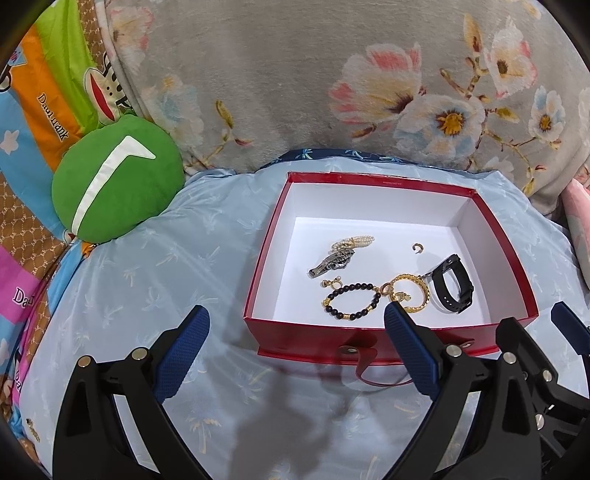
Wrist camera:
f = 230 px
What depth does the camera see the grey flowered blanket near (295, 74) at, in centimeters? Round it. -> 33 cm
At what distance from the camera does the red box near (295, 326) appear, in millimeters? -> 170 mm
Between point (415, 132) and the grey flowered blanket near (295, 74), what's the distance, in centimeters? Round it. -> 27 cm
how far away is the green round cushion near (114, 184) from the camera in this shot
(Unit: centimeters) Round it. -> 38 cm
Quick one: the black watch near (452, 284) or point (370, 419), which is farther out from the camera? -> the black watch near (452, 284)
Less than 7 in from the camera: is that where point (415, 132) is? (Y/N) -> N
